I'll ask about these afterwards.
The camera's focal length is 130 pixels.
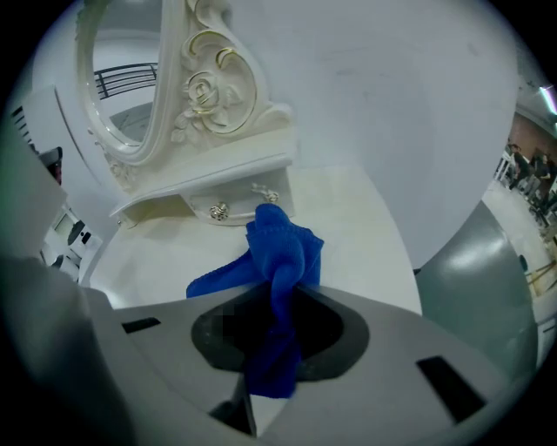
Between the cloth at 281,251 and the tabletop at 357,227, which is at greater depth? the tabletop
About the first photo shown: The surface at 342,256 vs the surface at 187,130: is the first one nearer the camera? yes
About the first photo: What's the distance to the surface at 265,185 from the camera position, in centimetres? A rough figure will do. about 14 centimetres
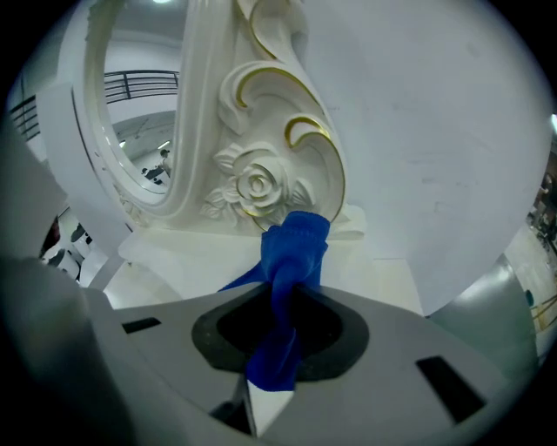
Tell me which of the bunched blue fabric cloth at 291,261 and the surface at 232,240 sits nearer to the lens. the bunched blue fabric cloth at 291,261
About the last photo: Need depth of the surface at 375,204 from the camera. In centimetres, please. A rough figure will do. about 16 centimetres
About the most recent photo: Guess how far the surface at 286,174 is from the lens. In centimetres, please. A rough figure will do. about 12 centimetres
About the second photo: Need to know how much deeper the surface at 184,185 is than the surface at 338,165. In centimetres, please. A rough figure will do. about 6 centimetres
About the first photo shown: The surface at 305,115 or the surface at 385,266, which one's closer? the surface at 385,266
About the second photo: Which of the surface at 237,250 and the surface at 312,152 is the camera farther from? the surface at 237,250
